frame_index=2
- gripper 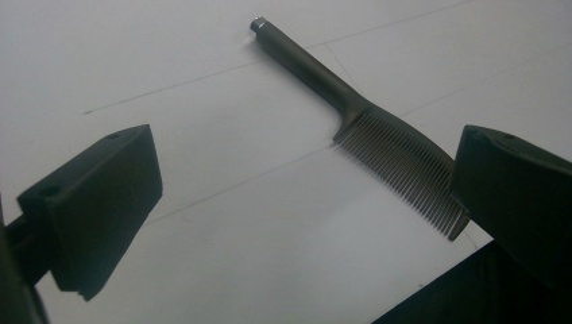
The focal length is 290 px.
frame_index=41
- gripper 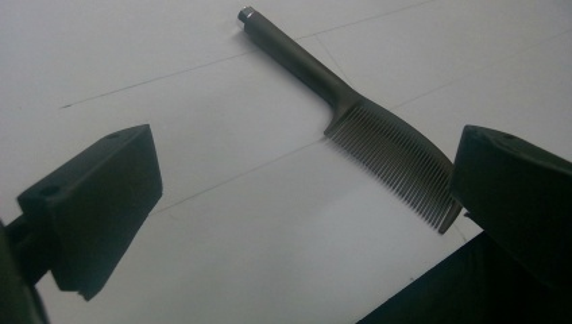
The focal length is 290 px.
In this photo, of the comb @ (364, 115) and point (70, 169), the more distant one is the comb @ (364, 115).
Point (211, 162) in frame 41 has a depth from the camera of 191 millimetres.
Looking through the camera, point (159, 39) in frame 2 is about 240 millimetres away.
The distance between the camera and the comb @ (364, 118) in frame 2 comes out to 220 millimetres.
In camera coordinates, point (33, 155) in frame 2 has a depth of 184 millimetres.
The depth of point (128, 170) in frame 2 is 73 millimetres.
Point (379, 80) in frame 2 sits 250 millimetres from the camera.
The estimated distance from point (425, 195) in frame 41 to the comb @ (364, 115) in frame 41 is 71 millimetres.
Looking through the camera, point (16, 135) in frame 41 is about 178 millimetres away.
